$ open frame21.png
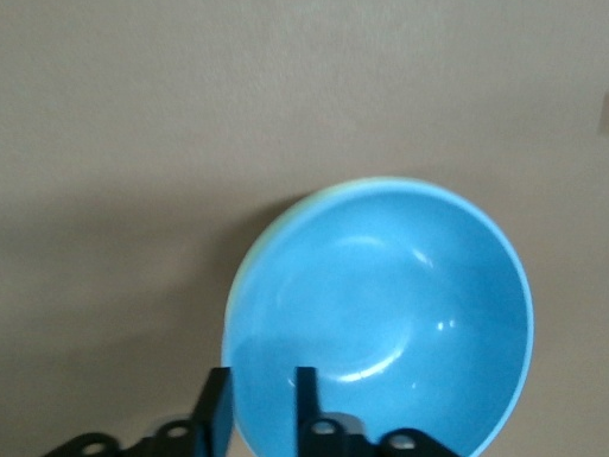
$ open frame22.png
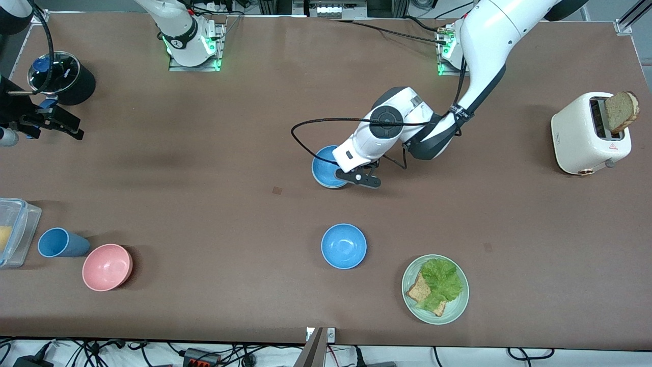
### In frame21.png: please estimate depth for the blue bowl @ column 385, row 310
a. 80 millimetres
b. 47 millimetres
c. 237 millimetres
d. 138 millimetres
c.

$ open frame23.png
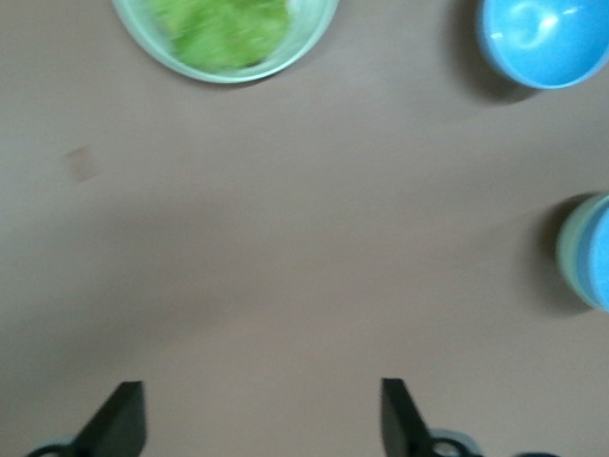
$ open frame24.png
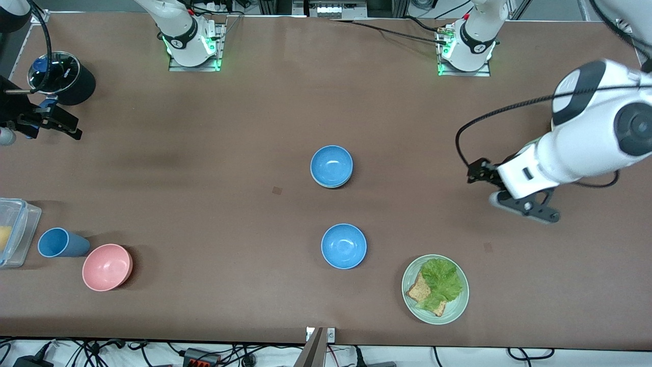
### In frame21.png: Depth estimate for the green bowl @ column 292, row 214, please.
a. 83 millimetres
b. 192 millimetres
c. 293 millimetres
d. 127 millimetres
b.

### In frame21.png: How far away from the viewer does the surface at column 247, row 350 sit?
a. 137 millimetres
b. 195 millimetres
b.

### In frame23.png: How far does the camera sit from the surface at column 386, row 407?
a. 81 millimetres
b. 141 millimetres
b.

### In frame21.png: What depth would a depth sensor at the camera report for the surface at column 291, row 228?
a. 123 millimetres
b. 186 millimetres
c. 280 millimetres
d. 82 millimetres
b.

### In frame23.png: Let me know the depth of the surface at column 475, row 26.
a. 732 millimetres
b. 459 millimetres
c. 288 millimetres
b.

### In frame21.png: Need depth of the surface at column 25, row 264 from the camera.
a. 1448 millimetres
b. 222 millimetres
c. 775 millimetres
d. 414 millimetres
b.

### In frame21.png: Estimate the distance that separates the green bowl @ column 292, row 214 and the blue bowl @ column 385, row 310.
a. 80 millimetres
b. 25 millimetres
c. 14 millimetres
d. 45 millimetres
a.

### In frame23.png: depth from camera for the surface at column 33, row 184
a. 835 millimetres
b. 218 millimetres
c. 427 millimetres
c.

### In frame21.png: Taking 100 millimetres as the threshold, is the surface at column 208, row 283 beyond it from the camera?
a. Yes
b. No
a.

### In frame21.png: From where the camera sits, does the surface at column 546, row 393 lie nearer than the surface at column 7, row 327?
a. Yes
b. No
b.

